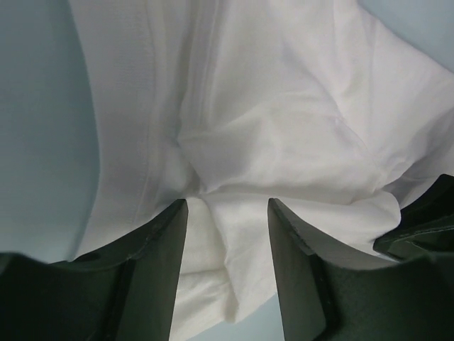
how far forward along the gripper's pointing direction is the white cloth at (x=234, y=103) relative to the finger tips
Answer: ~0.021 m
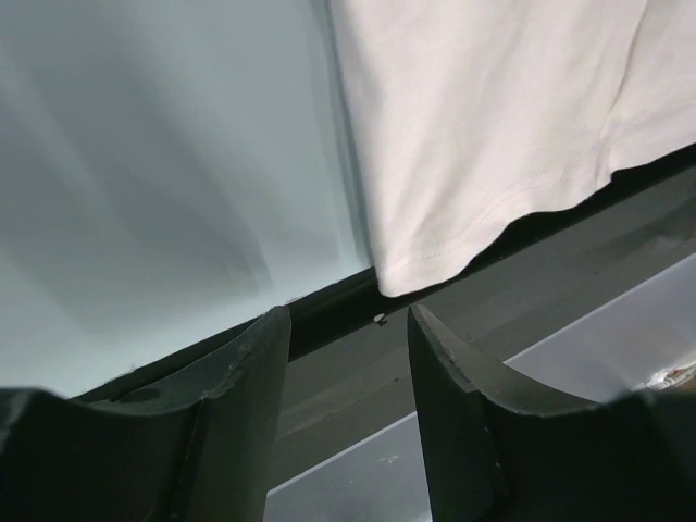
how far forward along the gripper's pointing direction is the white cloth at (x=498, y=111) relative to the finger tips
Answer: ~0.056 m
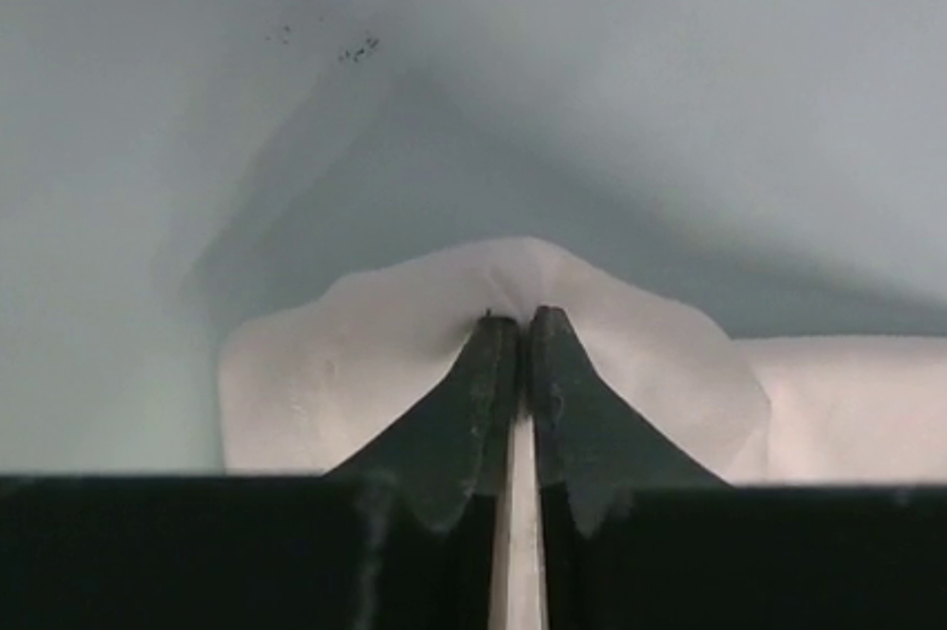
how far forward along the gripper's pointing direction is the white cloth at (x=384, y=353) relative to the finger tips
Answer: ~0.005 m
